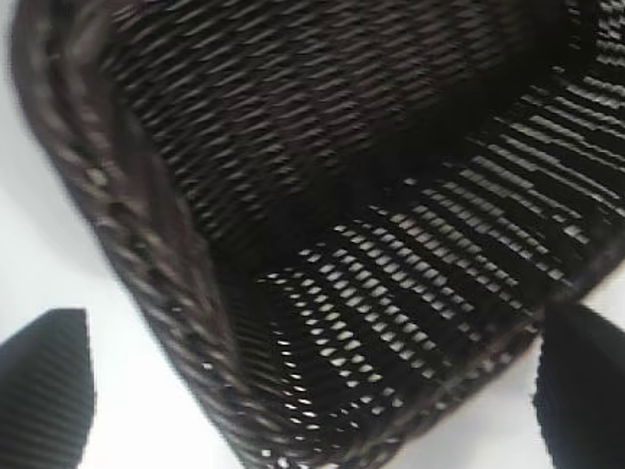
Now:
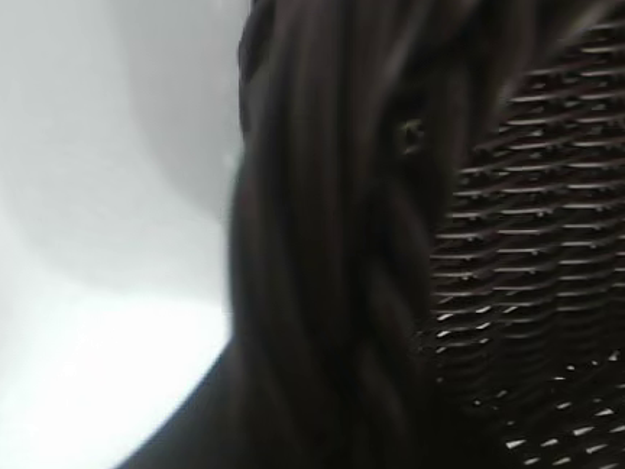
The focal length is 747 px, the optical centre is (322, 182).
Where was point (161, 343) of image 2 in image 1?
[114, 313]
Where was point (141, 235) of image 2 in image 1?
[79, 236]
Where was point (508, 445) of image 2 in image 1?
on the gripper
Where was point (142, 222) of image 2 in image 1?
[78, 227]
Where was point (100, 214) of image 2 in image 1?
[48, 228]
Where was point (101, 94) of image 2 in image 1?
[30, 146]
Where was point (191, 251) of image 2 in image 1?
hidden
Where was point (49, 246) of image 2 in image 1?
[19, 258]
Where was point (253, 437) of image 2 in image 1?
on the gripper
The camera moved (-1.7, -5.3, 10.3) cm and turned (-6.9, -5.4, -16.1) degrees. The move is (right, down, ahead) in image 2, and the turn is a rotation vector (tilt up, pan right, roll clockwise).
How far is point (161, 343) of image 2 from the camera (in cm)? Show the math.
Same point in image 1: (114, 313)
Lens distortion: small
With the camera's turn undone = (114, 313) rotated by (6.9, 5.4, 16.1) degrees = (174, 170)
Parallax in y = 170 - 343 = -173 px
Pixels from centre = 170 - 182 = -12 px
Depth = (focal length * move down - pixels from centre * move ahead) / parallax = (747 * (-5.3) - (-12) * 10.3) / (-173) = (-3959.1 - (-123.6)) / (-173) = -3835.5 / (-173) = 22.2 cm
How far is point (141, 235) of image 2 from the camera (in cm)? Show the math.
Same point in image 1: (79, 236)
Lens distortion: small
With the camera's turn undone = (79, 236) rotated by (6.9, 5.4, 16.1) degrees = (160, 88)
Parallax in y = 88 - 235 = -147 px
Pixels from centre = 88 - 182 = -94 px
Depth = (focal length * move down - pixels from centre * move ahead) / parallax = (747 * (-5.3) - (-94) * 10.3) / (-147) = (-3959.1 - (-968.2)) / (-147) = -2990.9 / (-147) = 20.3 cm
